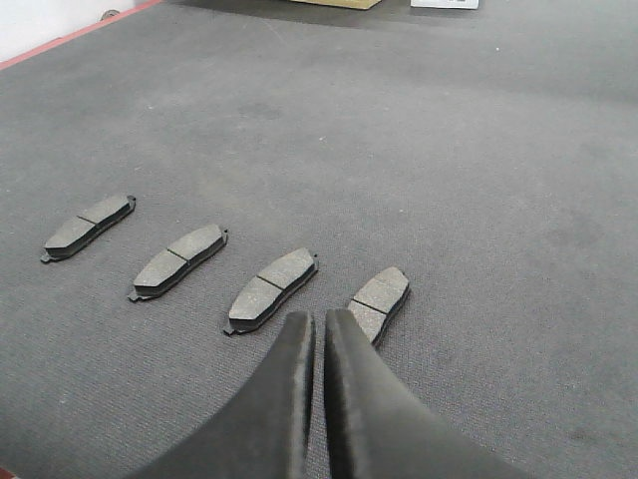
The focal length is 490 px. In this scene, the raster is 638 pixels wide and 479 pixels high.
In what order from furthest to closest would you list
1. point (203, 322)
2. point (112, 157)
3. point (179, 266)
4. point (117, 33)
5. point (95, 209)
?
point (117, 33)
point (112, 157)
point (95, 209)
point (179, 266)
point (203, 322)

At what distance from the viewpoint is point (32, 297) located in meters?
0.457

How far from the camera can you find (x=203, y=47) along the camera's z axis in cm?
94.2

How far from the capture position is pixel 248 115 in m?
0.714

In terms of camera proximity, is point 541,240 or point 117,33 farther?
point 117,33

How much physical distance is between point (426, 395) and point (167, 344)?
209 millimetres

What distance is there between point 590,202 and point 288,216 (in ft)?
1.046

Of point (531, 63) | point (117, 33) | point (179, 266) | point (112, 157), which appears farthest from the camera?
point (117, 33)

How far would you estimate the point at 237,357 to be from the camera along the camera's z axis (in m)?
0.393

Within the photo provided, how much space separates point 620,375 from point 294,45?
76.6cm

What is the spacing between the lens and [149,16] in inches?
43.99

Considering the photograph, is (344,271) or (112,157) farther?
(112,157)

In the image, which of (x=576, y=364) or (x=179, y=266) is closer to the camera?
(x=576, y=364)

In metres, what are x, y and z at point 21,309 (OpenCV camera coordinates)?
(-0.265, 0.077, 0.446)

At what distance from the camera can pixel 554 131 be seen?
0.639 meters

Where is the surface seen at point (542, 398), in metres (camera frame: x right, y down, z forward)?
(0.160, 0.124, 0.353)

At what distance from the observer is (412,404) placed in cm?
8.1

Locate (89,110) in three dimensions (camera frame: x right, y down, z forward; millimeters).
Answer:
(-345, -173, 753)

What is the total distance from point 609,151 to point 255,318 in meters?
0.476

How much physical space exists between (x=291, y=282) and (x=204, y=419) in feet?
0.438

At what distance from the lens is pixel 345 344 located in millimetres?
104

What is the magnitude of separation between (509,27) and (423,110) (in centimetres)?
39.9

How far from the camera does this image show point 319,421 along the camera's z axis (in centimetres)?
32.8
